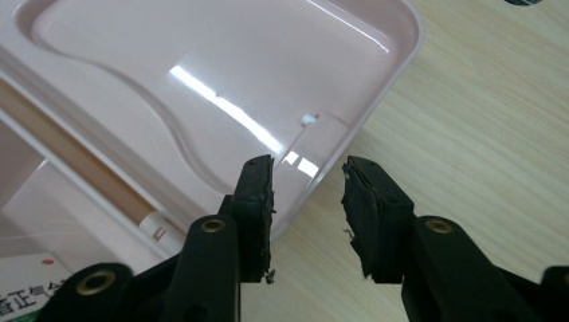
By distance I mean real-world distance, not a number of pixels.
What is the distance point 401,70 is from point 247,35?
8.8 centimetres

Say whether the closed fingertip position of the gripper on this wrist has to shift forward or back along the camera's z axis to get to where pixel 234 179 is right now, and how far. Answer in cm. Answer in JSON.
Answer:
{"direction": "forward", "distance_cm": 3.4}

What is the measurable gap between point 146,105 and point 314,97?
89 millimetres

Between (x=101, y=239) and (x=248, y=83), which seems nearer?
(x=248, y=83)

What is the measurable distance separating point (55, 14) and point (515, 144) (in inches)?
13.25

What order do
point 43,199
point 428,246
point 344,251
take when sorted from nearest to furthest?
point 428,246
point 344,251
point 43,199

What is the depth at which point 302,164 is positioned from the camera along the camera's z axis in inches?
5.59

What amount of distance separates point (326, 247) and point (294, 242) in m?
0.026

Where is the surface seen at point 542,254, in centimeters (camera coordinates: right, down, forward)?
(19.5, 7.1, 21.9)

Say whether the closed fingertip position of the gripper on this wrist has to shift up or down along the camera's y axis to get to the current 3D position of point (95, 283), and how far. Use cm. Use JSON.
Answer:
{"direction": "down", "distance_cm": 1.7}

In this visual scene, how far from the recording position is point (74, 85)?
0.152 m

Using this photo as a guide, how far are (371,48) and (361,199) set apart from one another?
0.112 metres

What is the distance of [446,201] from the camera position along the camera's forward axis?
0.755ft

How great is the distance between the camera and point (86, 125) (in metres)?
0.142

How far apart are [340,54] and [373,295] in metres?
0.178

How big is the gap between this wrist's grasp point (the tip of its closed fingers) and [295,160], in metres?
0.032

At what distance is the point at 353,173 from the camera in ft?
0.309

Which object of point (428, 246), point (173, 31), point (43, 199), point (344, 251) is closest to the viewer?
point (428, 246)

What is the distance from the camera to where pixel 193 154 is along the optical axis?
0.147 meters

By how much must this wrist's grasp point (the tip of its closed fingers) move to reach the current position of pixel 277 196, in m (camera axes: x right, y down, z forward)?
(-0.012, 0.010, 0.025)

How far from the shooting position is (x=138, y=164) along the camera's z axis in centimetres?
13.7

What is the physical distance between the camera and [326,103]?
0.157 metres

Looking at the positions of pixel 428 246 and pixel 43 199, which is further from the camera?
pixel 43 199

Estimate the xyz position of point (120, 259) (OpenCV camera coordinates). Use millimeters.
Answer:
(-136, 82, 241)

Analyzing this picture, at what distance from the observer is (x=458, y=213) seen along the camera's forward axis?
228mm

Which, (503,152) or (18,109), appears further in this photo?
(503,152)

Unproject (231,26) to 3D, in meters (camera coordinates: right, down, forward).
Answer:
(-0.031, -0.079, 0.171)
